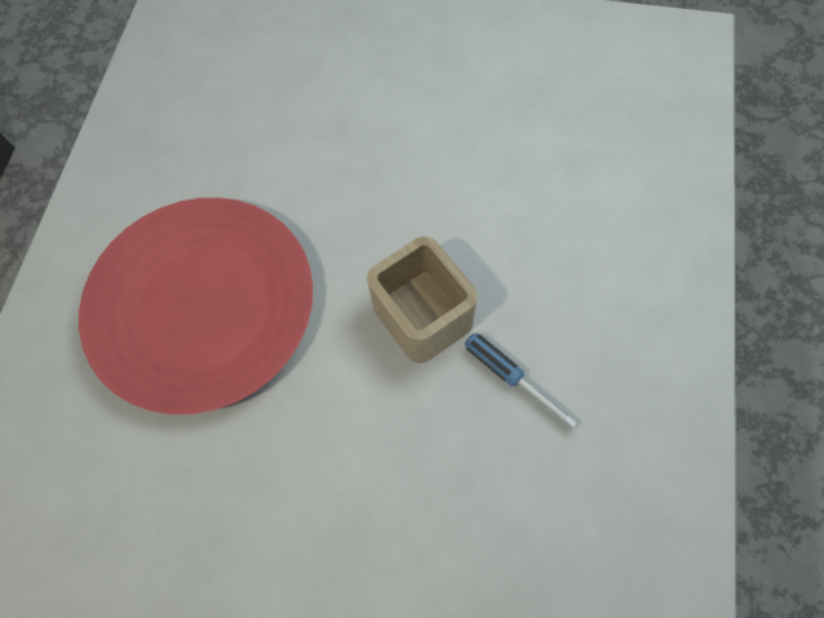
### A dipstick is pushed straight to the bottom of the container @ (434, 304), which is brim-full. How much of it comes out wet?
About 6 cm

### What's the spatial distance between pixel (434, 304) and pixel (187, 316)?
About 23 cm

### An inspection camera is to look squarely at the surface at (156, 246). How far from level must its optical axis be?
About 68 degrees

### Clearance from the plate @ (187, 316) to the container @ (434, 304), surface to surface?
About 5 cm

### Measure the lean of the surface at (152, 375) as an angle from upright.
About 68 degrees

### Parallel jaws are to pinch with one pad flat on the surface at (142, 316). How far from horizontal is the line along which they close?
About 88 degrees

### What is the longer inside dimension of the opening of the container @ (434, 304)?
About 6 cm

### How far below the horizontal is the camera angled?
About 68 degrees

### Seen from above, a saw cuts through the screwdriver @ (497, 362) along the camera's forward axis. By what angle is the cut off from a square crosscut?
About 43 degrees

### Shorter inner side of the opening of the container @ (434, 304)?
About 5 cm

